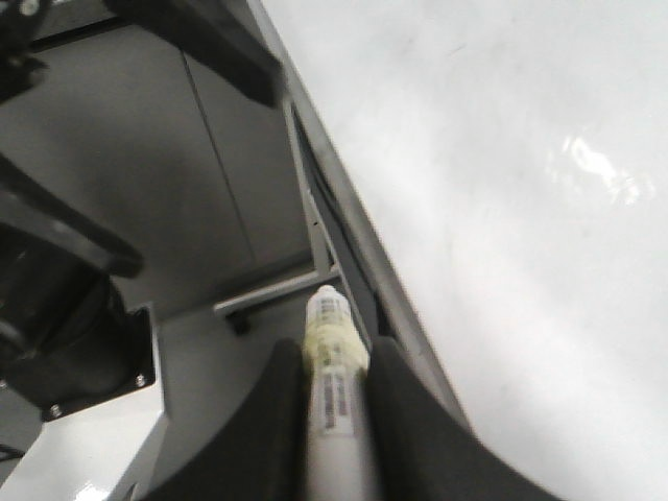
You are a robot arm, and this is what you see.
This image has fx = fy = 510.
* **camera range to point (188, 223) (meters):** 1.214
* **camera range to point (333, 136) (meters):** 0.455
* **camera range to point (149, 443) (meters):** 0.432
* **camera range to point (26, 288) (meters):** 0.331
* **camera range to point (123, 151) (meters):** 1.006
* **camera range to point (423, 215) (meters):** 0.351
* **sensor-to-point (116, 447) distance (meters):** 0.423
